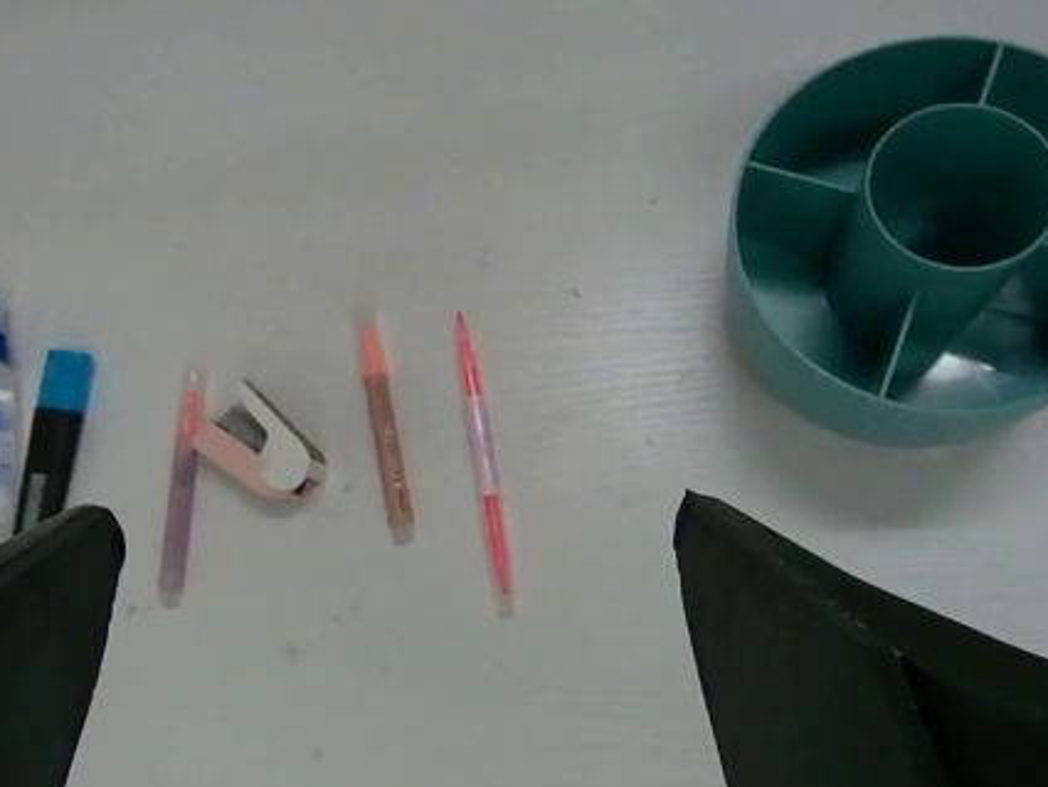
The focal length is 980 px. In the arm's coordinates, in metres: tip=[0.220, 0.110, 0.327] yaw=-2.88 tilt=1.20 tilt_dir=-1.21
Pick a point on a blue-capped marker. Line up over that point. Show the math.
Blue-capped marker: pixel (70, 371)
Spot straight below the gripper: (590, 644)
Gap right in the picture ~ -0.263 m
Gap up in the picture ~ 0.144 m
Picture right, in the arm's axes = (cos(yaw), sin(yaw)) = (cos(-2.88), sin(-2.88)) = (-0.966, -0.259)
Picture up, in the arm's axes = (-sin(yaw), cos(yaw)) = (0.259, -0.966)
Move = gap right * picture right + gap up * picture up = -0.263 * (-0.966, -0.259) + 0.144 * (0.259, -0.966) = (0.291, -0.071) m
New position = tip + move = (0.220, 0.110) + (0.291, -0.071) = (0.511, 0.039) m
Length of the move = sqrt(0.291**2 + (-0.071)**2) = 0.300 m
Lined up to begin with (within 0.02 m)? 0.300 >= 0.02, so no
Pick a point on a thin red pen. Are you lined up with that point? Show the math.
Thin red pen: pixel (482, 437)
Spot straight below the gripper: (590, 644)
Gap right in the picture ~ -0.046 m
Gap up in the picture ~ 0.096 m
Picture right, in the arm's axes = (cos(yaw), sin(yaw)) = (cos(-2.88), sin(-2.88)) = (-0.966, -0.259)
Picture up, in the arm's axes = (-sin(yaw), cos(yaw)) = (0.259, -0.966)
Move = gap right * picture right + gap up * picture up = -0.046 * (-0.966, -0.259) + 0.096 * (0.259, -0.966) = (0.069, -0.081) m
New position = tip + move = (0.220, 0.110) + (0.069, -0.081) = (0.289, 0.029) m
Length of the move = sqrt(0.069**2 + (-0.081)**2) = 0.106 m
Lined up (within 0.02 m)? 0.106 >= 0.02, so no
